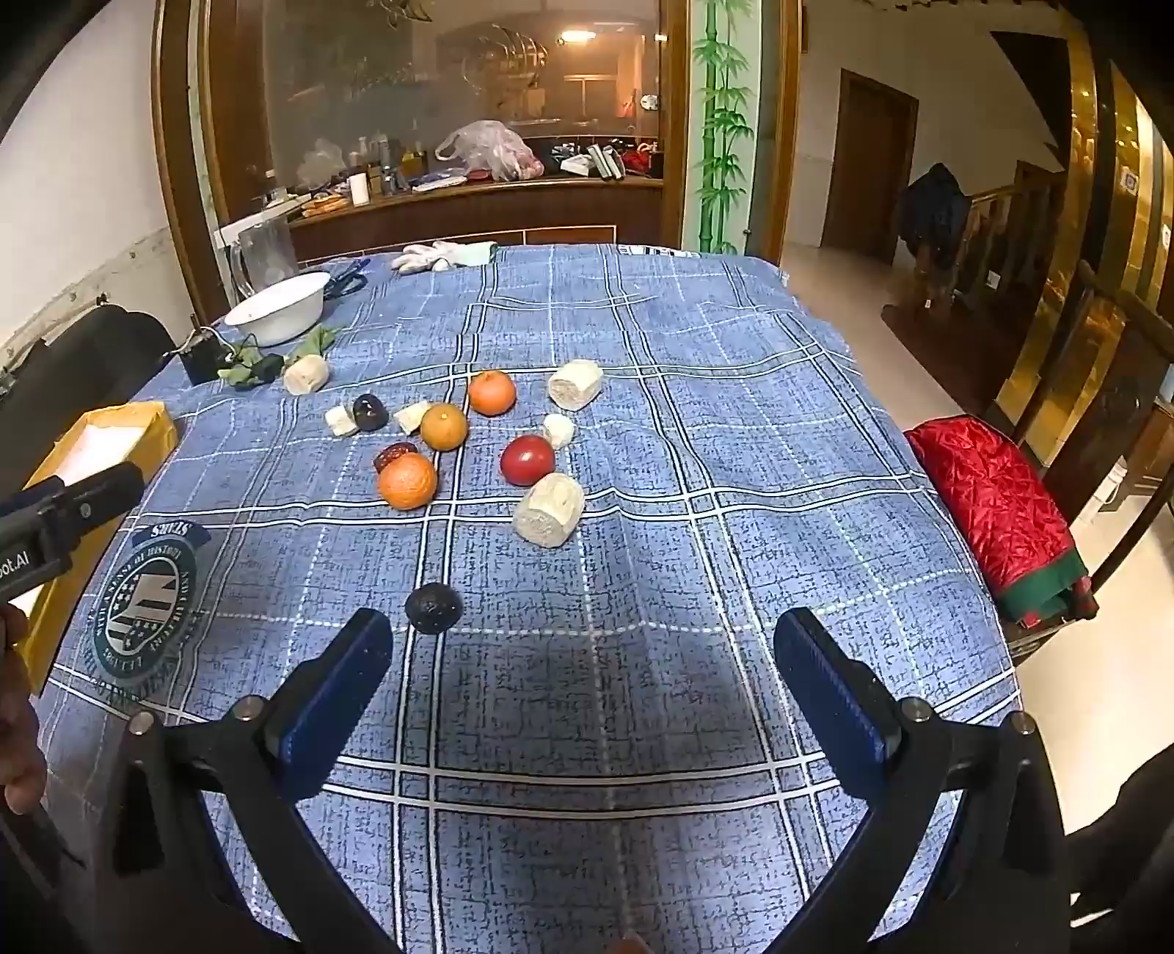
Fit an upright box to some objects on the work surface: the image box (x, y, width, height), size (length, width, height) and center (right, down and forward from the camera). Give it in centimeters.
- black round fruit: [404, 583, 59, 52]; [2.5, 1.8, 1.8]; [-7.0, 6.3, 19.5] cm
- small white food chunk: [513, 473, 72, 75]; [3.4, 2.7, 2.7]; [-1.7, 2.1, 23.2] cm

